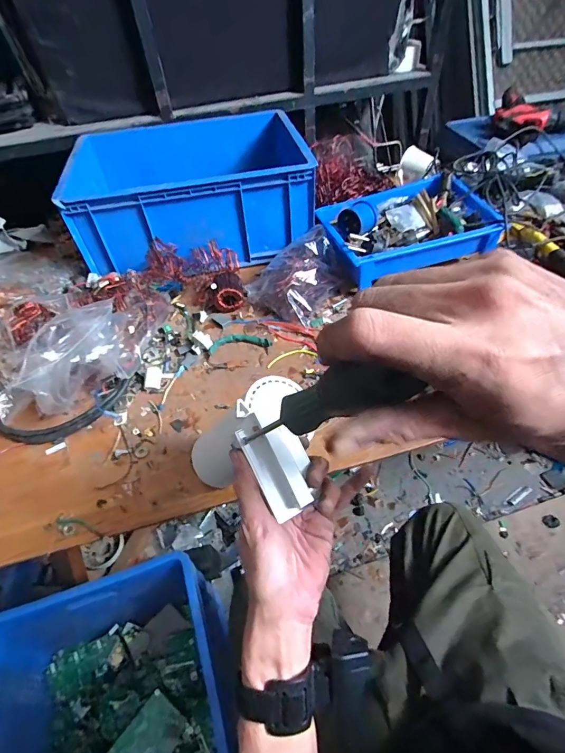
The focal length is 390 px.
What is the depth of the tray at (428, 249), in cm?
78.2
